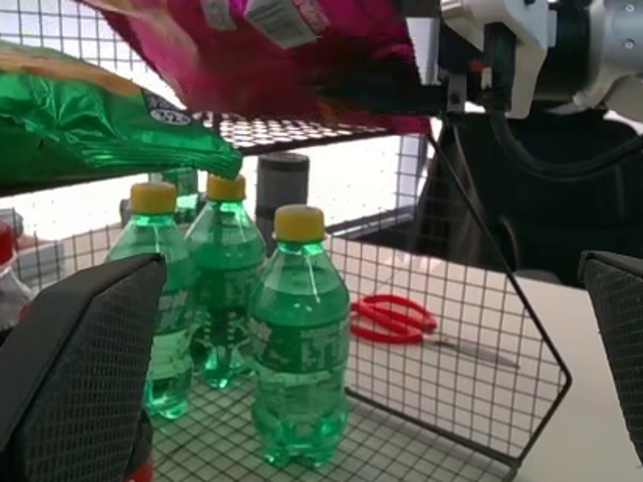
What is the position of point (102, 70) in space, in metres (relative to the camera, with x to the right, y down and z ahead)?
(-0.067, -0.052, 0.183)

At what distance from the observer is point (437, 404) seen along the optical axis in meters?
0.45

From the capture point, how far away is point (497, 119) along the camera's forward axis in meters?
0.30

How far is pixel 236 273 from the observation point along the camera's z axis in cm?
41.9

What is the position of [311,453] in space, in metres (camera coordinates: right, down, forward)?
(-0.007, 0.127, 0.370)

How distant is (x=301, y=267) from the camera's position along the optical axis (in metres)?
0.35

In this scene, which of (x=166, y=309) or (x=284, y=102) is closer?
(x=284, y=102)

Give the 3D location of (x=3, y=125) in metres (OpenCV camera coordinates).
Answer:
(-0.077, -0.028, 0.146)

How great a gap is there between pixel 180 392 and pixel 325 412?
10.5 centimetres

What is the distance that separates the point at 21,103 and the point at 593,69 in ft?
0.82

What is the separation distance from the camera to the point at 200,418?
1.371 feet

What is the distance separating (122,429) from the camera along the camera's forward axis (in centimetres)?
8.4

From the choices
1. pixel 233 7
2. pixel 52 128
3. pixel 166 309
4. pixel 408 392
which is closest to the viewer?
pixel 52 128

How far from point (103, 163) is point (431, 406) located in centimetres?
34.4

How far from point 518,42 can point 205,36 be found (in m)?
0.14

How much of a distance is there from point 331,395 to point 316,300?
6.2cm

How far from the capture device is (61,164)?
16.0cm

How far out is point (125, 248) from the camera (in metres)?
0.37

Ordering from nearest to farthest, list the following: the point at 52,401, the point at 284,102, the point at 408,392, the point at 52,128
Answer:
the point at 52,401
the point at 52,128
the point at 284,102
the point at 408,392

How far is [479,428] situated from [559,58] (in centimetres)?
25.6

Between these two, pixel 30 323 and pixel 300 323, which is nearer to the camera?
pixel 30 323

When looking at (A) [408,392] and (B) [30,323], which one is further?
(A) [408,392]

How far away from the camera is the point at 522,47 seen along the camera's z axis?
0.861ft
